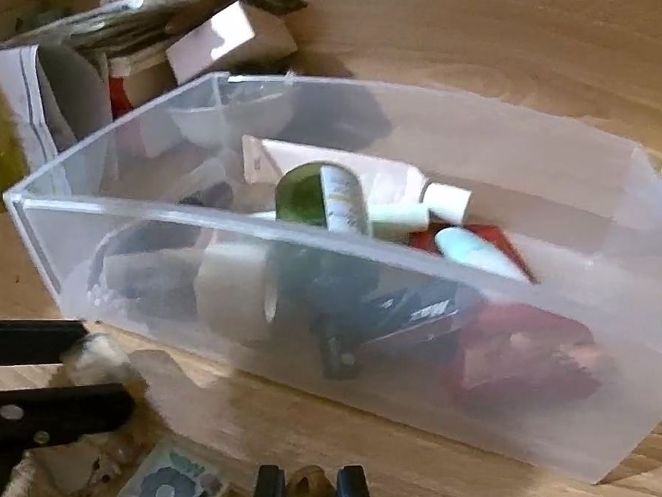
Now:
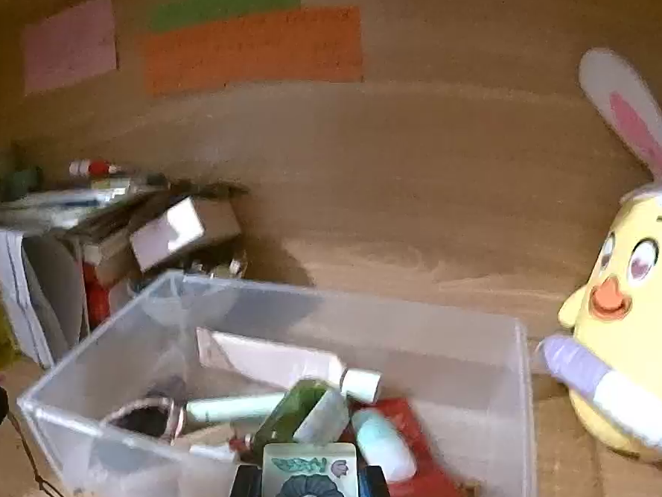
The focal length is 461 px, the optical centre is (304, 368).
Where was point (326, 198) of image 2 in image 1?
[399, 13]
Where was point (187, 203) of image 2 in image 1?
[234, 7]
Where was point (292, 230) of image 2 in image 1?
[358, 49]
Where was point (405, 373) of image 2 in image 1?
[498, 199]
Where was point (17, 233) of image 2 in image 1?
[32, 47]
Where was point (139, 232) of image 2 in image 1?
[177, 44]
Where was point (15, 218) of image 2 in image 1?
[33, 40]
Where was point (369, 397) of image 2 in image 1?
[457, 215]
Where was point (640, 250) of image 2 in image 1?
out of view
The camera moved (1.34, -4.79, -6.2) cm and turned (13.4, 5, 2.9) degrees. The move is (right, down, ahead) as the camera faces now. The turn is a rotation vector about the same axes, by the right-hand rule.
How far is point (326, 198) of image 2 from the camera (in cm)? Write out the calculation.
Match in image 1: (399, 13)
Lens distortion: too large to triangulate
Estimated depth ≈ 37.5 cm
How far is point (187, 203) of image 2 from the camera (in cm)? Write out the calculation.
Match in image 1: (234, 7)
Lens distortion: too large to triangulate
Estimated depth ≈ 34.5 cm
